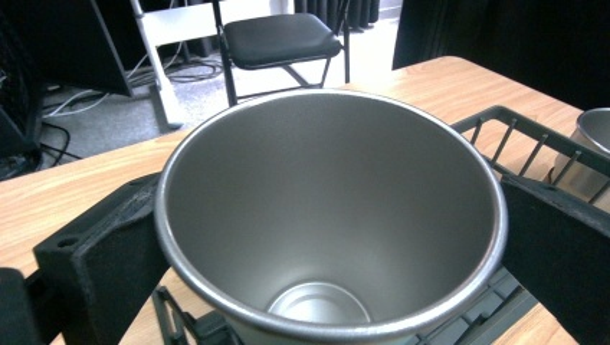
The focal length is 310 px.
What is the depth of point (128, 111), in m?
1.567
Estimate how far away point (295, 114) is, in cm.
11.4
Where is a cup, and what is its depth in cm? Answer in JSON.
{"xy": [327, 216], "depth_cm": 13.1}
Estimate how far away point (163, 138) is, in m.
0.363
